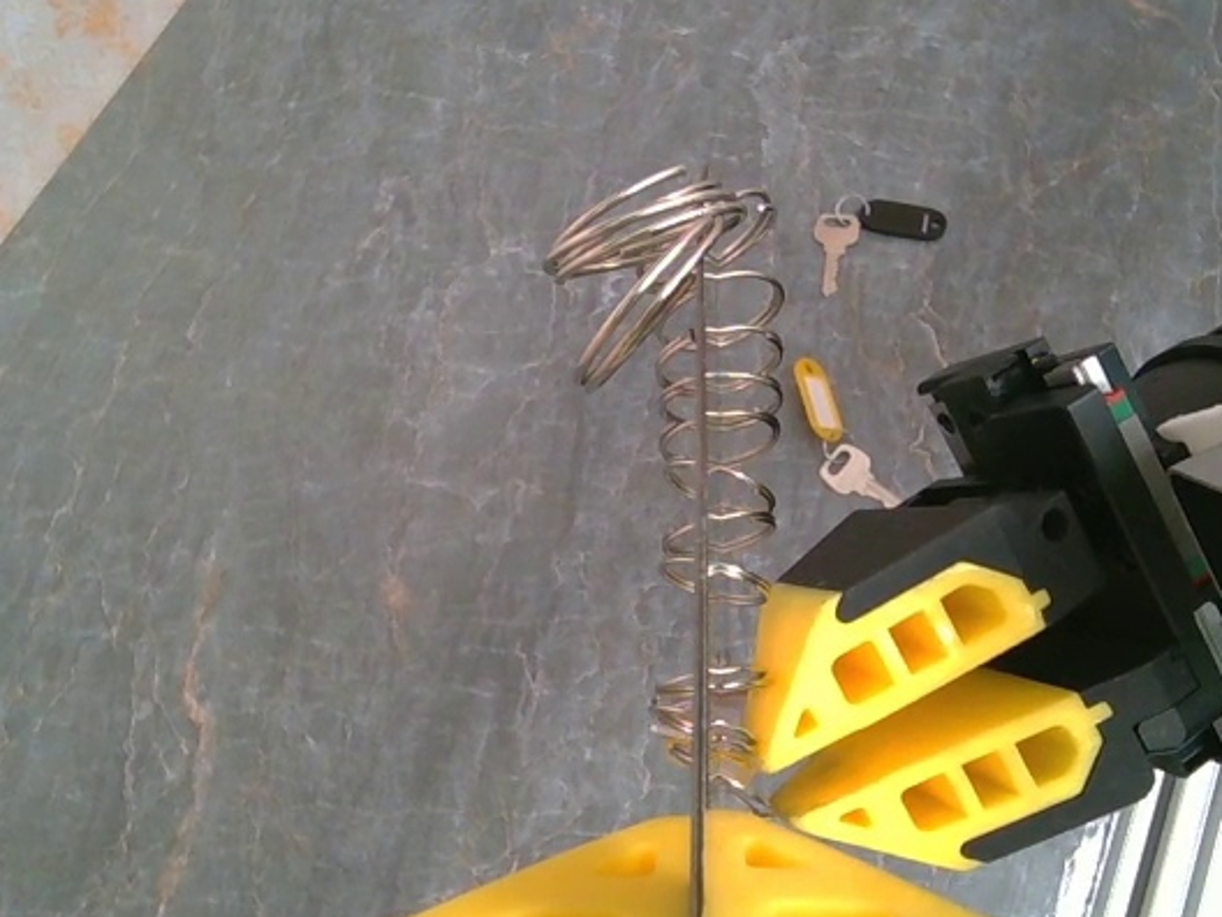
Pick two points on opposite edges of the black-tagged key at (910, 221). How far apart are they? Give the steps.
Actual size ≈ 4.9 cm
Endpoints: (859, 213), (946, 227)
Apparent size = √((946 - 859)² + (227 - 213)²) = 88 px
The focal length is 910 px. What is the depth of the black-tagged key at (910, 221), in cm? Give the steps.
Distance = focal length · actual size / apparent size = 910 · 4.9 / 88 = 50.7 cm
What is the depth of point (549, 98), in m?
0.563
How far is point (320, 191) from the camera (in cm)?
55.3
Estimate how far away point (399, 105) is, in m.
0.571
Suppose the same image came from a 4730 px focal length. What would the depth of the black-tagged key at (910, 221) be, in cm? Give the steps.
Distance = focal length · actual size / apparent size = 4730 · 4.9 / 88 = 263.4 cm
